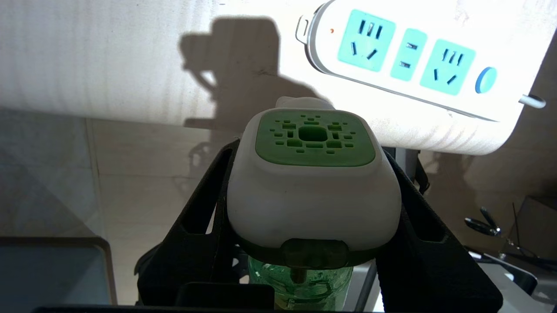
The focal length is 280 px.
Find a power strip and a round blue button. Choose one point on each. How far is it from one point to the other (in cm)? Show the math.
Power strip: at (401, 50), depth ≈ 19.7 cm
Round blue button: at (488, 75), depth ≈ 20.8 cm
Offset in the image plane ≈ 7.2 cm
Depth offset = 20.8 - 19.7 = 1.1 cm
Straight-line distance = √(offset in the image plane² + depth offset²) = √(7.2² + 1.1²) = 7.3 cm
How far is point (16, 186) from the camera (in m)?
1.063
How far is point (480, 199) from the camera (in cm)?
118.6
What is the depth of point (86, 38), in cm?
20.3
